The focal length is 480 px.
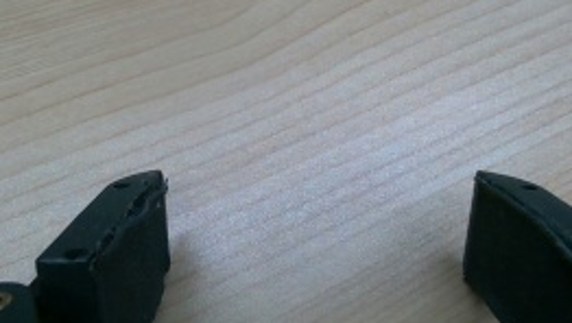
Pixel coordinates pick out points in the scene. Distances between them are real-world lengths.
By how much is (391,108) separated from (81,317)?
96mm

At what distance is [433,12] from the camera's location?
5.97 inches

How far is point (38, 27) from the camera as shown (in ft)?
0.48

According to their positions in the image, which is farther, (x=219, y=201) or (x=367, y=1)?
(x=367, y=1)

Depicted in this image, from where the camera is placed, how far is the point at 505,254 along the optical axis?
0.08 meters

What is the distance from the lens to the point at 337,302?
0.10m

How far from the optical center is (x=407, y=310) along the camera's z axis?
0.336 ft

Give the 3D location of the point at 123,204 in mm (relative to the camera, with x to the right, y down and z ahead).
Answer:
(-27, 7, 77)

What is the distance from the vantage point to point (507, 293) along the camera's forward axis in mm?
79

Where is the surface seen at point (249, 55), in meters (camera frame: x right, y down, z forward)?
(-0.011, -0.031, 0.141)

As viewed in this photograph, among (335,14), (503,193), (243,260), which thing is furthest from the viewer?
(335,14)

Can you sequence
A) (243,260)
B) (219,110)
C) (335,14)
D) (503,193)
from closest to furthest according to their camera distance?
(503,193) < (243,260) < (219,110) < (335,14)

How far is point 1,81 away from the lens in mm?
134

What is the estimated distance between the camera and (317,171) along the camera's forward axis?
0.12m

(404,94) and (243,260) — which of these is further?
(404,94)

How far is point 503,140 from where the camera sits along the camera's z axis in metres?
0.13

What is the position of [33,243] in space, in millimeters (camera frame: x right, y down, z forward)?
(-59, 19, 109)

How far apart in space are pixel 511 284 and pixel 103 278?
64mm

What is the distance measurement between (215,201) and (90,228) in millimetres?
47

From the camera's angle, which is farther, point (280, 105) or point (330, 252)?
point (280, 105)

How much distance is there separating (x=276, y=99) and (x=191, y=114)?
2.4cm

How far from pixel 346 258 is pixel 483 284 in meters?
0.03

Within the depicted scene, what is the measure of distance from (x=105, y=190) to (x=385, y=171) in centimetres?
6.9
